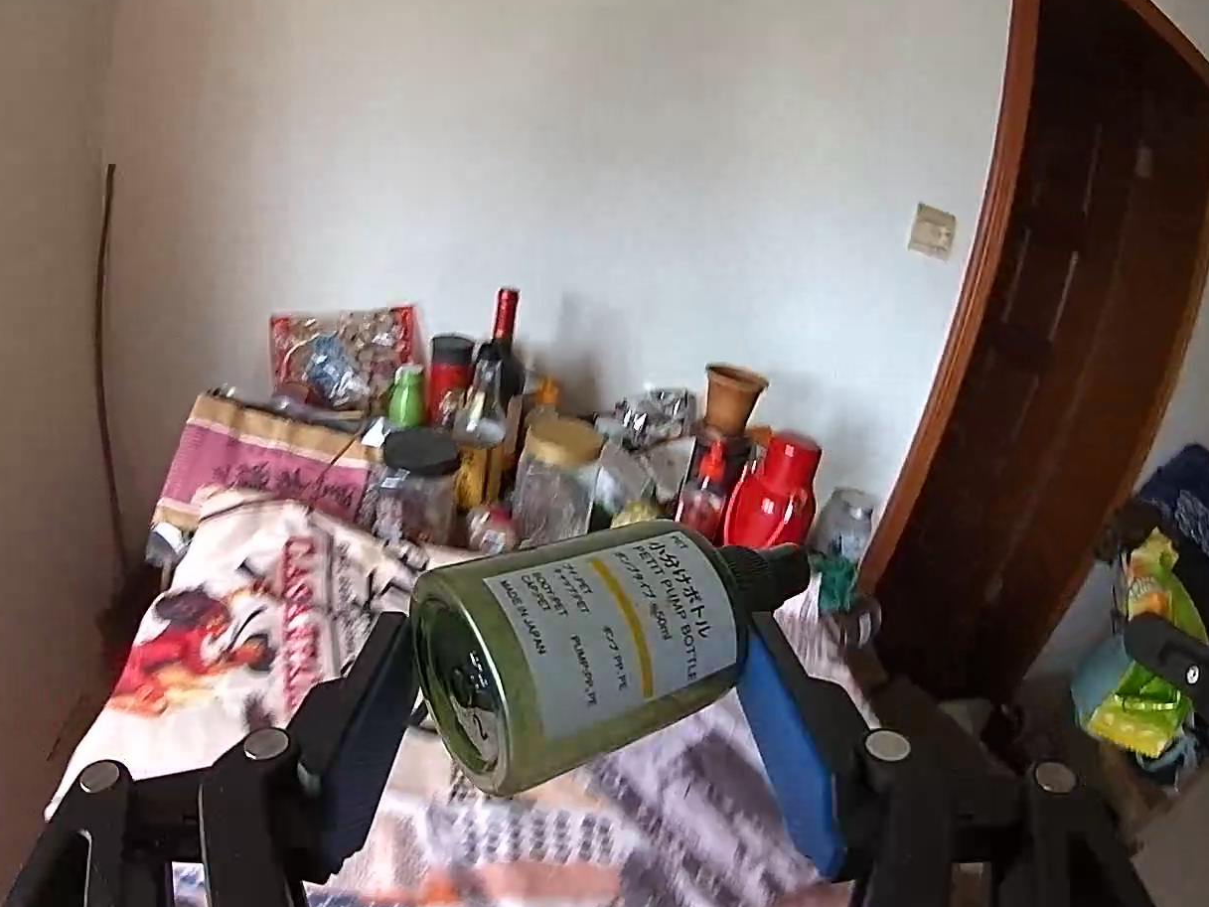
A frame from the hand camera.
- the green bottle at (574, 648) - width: 3.7 cm
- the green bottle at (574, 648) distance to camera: 9.1 cm
